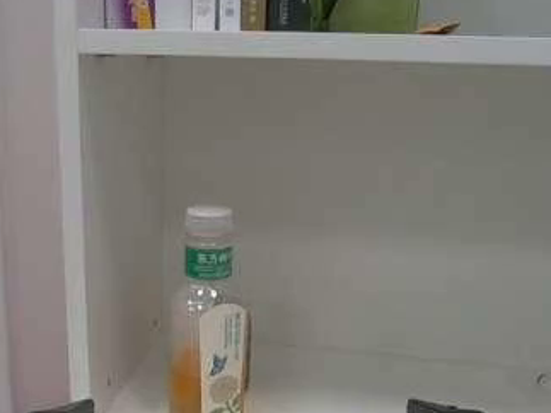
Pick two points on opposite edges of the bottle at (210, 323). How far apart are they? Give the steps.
Real size ≈ 6.6 cm
Endpoints: (171, 322), (247, 324)
Apparent size = √((247 - 171)² + (324 - 322)²) = 76 px
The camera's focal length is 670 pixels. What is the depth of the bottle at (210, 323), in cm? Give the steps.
Distance from the camera = focal length × real size / apparent size = 670 × 6.6 / 76 = 58.2 cm
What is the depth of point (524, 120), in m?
0.68
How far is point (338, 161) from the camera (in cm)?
72.9
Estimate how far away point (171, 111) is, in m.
0.75
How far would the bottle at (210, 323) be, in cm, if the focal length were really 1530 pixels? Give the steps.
Distance from the camera = focal length × real size / apparent size = 1530 × 6.6 / 76 = 132.9 cm
